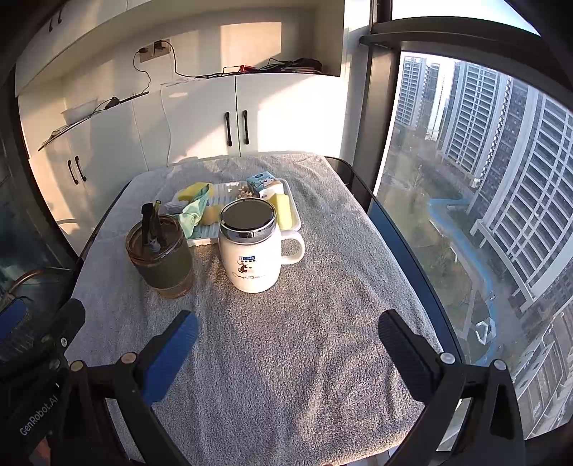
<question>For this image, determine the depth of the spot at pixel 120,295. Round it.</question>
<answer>Estimated at 0.31 metres.</answer>
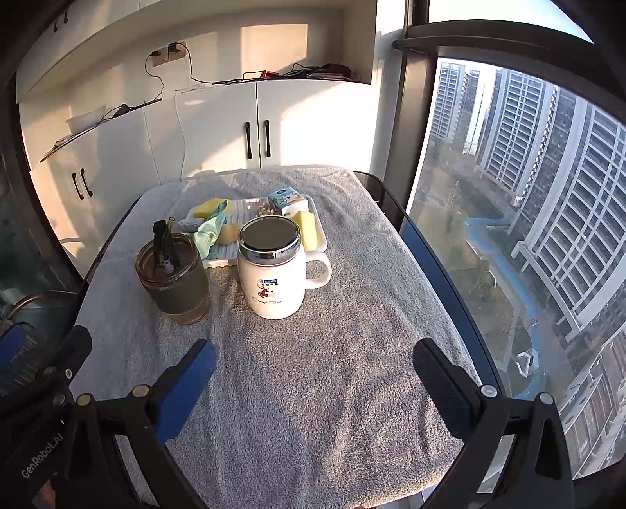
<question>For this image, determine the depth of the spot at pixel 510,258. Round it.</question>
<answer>Estimated at 0.56 metres.</answer>
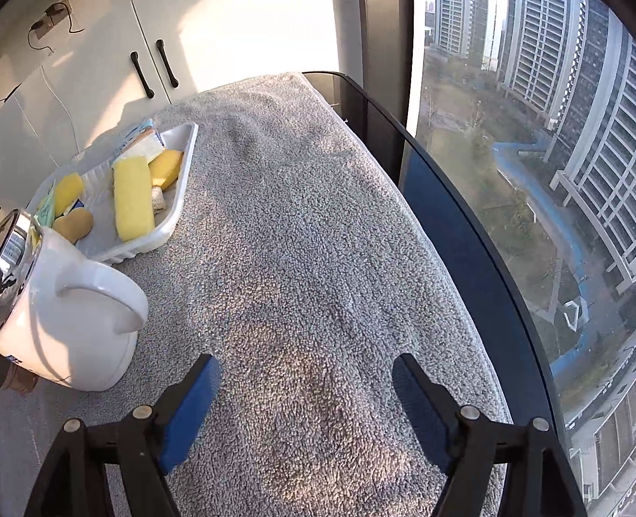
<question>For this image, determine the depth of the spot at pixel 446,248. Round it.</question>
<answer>Estimated at 0.19 metres.</answer>
